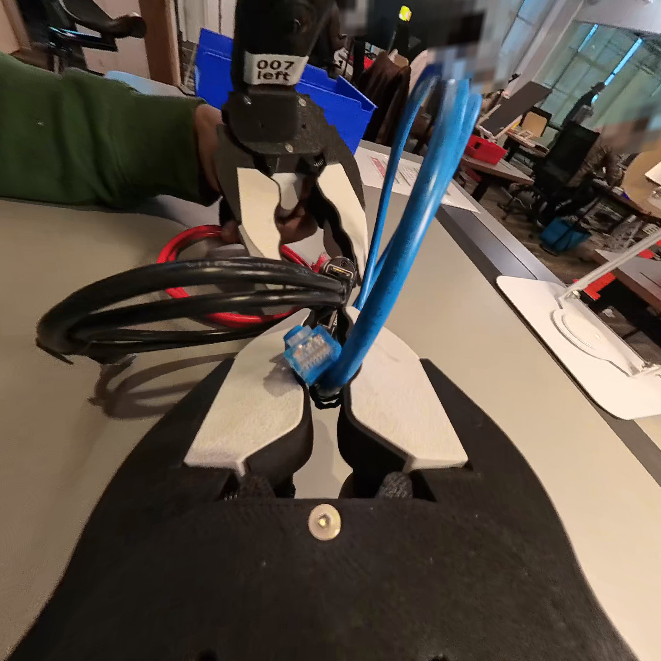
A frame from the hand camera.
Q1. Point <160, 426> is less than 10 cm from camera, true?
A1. Yes

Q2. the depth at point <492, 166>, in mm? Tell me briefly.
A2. Along the camera's viewing axis, point <492, 166> is 2103 mm out.

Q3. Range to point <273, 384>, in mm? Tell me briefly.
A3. From where the picture was taken, point <273, 384> is about 85 mm away.

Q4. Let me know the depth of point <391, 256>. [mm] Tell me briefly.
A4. The z-distance from the camera to point <391, 256> is 63 mm.

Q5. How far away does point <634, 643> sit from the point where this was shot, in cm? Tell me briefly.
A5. Looking through the camera, point <634, 643> is about 17 cm away.

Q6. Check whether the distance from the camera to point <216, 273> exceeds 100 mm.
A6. No

